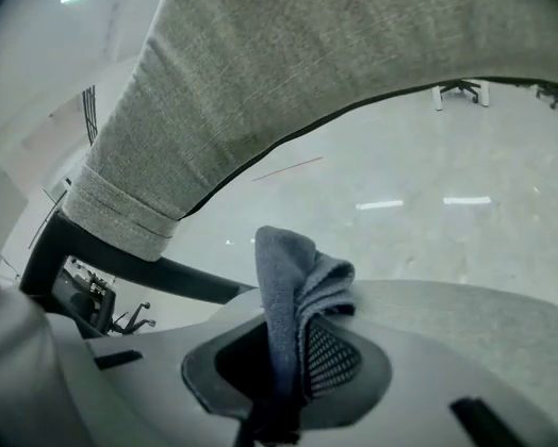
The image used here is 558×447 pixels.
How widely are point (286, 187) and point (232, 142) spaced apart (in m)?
1.14

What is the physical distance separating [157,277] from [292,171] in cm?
134.7

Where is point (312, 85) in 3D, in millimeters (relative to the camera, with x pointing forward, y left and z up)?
(85, -20, 91)

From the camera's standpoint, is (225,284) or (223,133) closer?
(223,133)

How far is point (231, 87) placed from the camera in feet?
0.31

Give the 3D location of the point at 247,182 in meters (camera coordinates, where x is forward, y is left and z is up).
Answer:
(1.746, 0.352, 0.457)

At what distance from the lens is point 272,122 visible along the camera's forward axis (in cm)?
11.0

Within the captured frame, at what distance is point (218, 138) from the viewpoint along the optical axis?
4.63 inches

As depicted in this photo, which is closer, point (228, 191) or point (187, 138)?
point (187, 138)

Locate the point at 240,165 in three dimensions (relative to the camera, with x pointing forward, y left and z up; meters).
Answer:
(0.134, 0.034, 0.050)

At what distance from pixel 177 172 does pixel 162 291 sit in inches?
5.20

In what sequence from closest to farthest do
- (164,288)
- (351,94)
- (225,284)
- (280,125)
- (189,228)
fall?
(351,94)
(280,125)
(164,288)
(225,284)
(189,228)

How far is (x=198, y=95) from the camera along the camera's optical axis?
9.8 centimetres

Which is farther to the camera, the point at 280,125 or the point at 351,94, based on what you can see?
the point at 280,125

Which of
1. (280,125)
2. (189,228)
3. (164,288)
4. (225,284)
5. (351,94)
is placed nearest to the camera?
(351,94)

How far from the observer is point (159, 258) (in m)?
0.15

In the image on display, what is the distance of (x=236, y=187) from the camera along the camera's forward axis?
5.968ft

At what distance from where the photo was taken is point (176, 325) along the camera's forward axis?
91.0 cm

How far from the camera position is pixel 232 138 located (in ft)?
0.39

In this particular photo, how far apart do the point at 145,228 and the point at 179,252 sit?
177.9cm

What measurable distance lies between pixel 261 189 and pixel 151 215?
1.35 metres

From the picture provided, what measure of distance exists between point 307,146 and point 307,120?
66.35 inches

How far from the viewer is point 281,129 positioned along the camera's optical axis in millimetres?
114
